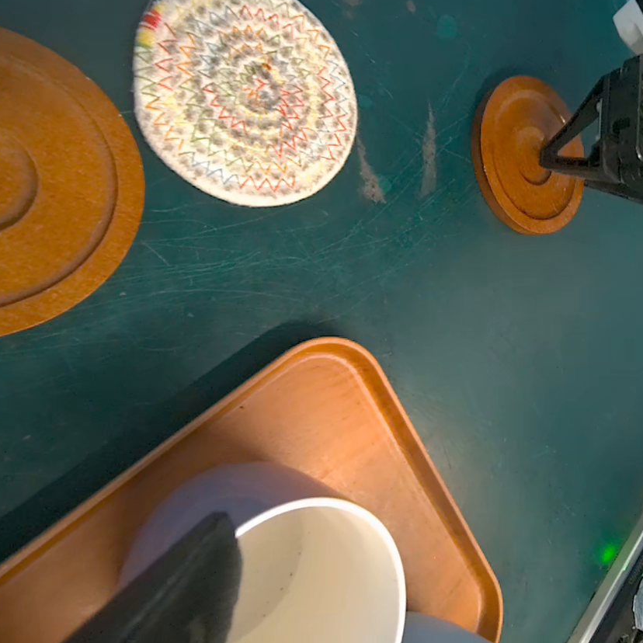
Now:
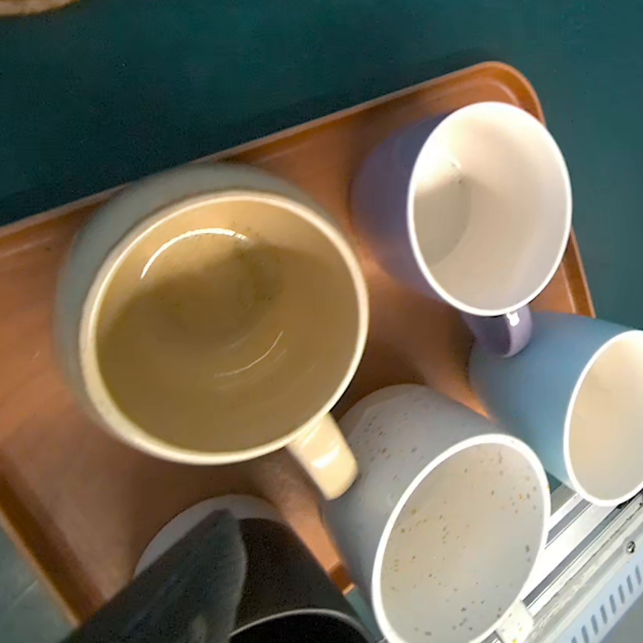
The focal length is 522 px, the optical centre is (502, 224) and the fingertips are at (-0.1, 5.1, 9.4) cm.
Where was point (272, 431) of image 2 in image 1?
out of view
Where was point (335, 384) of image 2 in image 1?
out of view
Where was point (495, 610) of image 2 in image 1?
out of view
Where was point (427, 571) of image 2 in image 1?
out of view
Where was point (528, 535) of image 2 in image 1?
out of view
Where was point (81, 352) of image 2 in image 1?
out of view
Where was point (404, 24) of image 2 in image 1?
[180, 333]
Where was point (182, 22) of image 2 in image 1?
out of view
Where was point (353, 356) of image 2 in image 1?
out of view
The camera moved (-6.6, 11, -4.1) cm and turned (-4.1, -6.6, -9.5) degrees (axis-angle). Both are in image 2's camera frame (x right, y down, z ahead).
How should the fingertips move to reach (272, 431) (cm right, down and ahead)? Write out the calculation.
Same point in image 1: out of view, so can't triangulate
Estimated depth ≈ 19.0 cm
Right of the camera ≈ -8.3 cm
Down from the camera ≈ 6.9 cm
Offset = (right, down, depth) - fingertips = (-8.3, 6.9, 19.0) - (-0.1, 5.1, 9.4) = (-8.2, 1.8, 9.6) cm
If I closed now, would that point be between the fingertips? no
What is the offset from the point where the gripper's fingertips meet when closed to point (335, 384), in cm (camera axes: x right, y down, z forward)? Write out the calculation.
Same point in image 1: out of view, so can't triangulate
Estimated depth ≈ 19.4 cm
Right of the camera ≈ -6.2 cm
Down from the camera ≈ 5.5 cm
Offset = (right, down, depth) - fingertips = (-6.2, 5.5, 19.4) - (-0.1, 5.1, 9.4) = (-6.1, 0.4, 10.0) cm
If I closed now, would that point be between the fingertips? no
